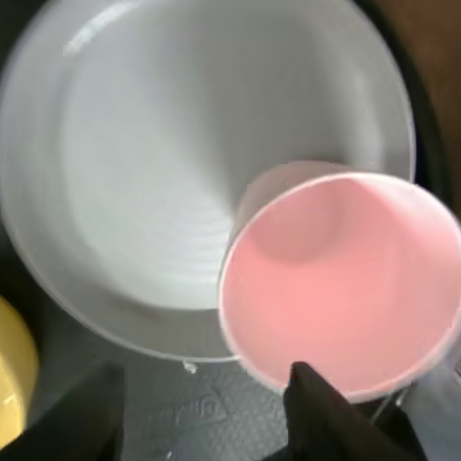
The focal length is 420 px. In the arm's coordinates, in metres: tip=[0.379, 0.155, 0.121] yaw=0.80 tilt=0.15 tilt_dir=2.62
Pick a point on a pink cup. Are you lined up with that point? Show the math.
Pink cup: at (347, 282)
Spot straight below the gripper: (213, 228)
Error right in the image ≈ 0.061 m
Error up in the image ≈ -0.014 m
Image right, in the arm's axes = (cos(yaw), sin(yaw)) = (cos(0.80), sin(0.80)) = (0.697, 0.717)
Image up, in the arm's axes = (-sin(yaw), cos(yaw)) = (-0.717, 0.697)
Move = error right · image right + error up · image up = 0.061 · (0.697, 0.717) + (-0.014) · (-0.717, 0.697) = (0.053, 0.034) m
Goal = tip + move = (0.379, 0.155) + (0.053, 0.034) = (0.432, 0.189) m
Distance to move = √(0.053² + 0.034²) = 0.063 m
Lined up (within 0.02 m)? 0.063 ≥ 0.02, so no
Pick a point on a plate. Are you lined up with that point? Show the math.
Plate: at (144, 168)
Spot straight below the gripper: (213, 228)
Error right in the image ≈ -0.035 m
Error up in the image ≈ 0.032 m
Image right, in the arm's axes = (cos(yaw), sin(yaw)) = (cos(0.80), sin(0.80)) = (0.697, 0.717)
Image up, in the arm's axes = (-sin(yaw), cos(yaw)) = (-0.717, 0.697)
Move = error right · image right + error up · image up = -0.035 · (0.697, 0.717) + 0.032 · (-0.717, 0.697) = (-0.047, -0.003) m
Goal = tip + move = (0.379, 0.155) + (-0.047, -0.003) = (0.332, 0.152) m
Distance to move = √((-0.047)² + (-0.003)²) = 0.047 m
Lined up (within 0.02 m)? 0.047 ≥ 0.02, so no
